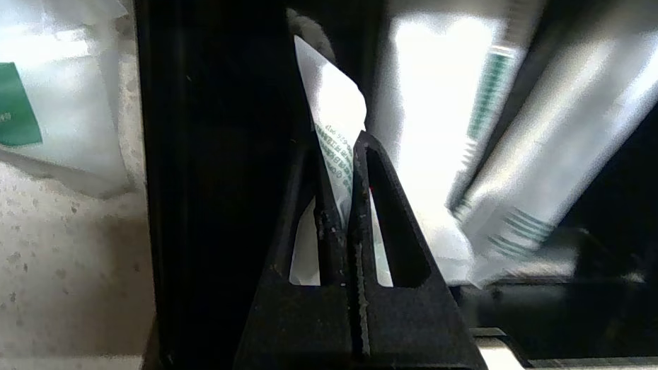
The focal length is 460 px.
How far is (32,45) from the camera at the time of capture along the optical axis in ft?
0.383

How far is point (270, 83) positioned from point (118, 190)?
0.072 m

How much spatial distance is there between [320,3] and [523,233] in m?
0.105

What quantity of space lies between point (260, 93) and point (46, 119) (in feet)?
0.217

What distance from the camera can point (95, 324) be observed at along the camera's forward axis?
7.57 inches

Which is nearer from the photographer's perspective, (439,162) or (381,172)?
(381,172)

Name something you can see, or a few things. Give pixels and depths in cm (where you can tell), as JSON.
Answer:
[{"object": "small white sachet", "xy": [335, 100]}, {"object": "counter", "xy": [10, 267], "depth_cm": 17.4}]

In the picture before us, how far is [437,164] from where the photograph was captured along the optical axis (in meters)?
0.150

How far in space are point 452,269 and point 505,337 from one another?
0.031 m

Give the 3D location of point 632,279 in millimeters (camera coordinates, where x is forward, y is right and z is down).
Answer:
(211, 133, 42)

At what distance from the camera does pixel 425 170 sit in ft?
0.489

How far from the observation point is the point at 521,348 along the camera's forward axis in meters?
0.170

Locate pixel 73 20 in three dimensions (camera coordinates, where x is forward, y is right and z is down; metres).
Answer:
(0.119, -0.070, -0.045)

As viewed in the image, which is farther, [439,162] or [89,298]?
[89,298]

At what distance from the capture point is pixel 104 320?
0.193 metres

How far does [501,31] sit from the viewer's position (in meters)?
0.144

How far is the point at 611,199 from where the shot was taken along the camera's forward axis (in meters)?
0.195

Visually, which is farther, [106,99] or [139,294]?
[139,294]
